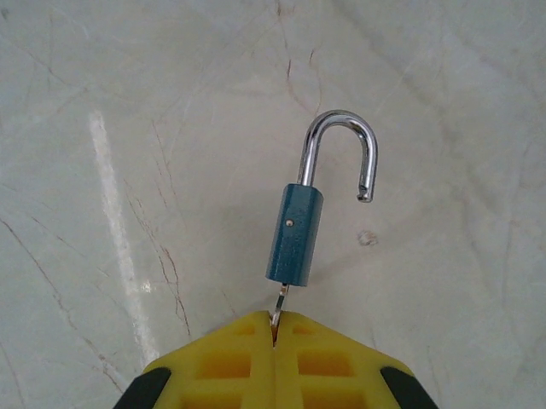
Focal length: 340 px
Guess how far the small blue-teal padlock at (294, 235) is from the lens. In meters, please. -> About 0.08 meters
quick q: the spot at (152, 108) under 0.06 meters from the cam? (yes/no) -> No
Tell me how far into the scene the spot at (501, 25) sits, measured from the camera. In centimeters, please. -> About 12 centimeters
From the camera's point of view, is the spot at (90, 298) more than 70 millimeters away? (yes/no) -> Yes
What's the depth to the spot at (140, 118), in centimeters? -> About 12 centimeters
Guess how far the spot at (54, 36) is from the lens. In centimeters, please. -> About 12 centimeters
